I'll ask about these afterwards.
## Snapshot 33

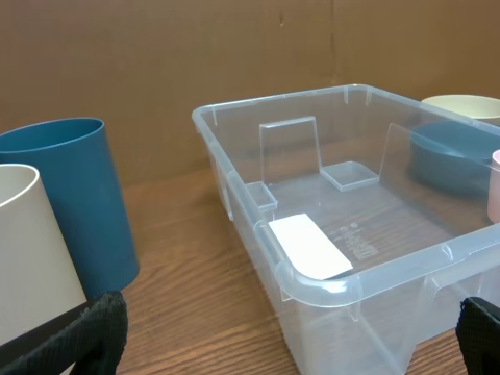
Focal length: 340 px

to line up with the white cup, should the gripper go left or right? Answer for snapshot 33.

left

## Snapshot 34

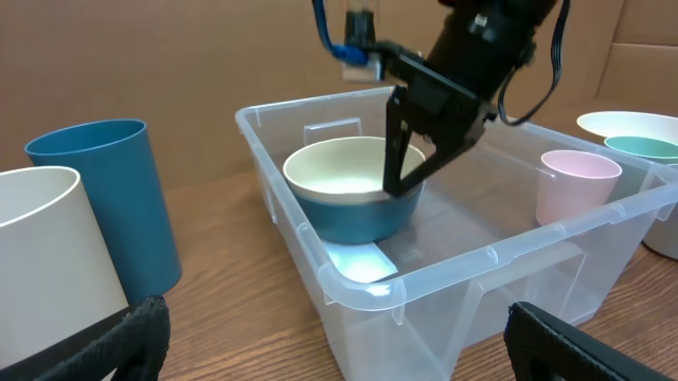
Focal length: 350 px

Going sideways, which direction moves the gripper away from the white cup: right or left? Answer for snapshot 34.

right

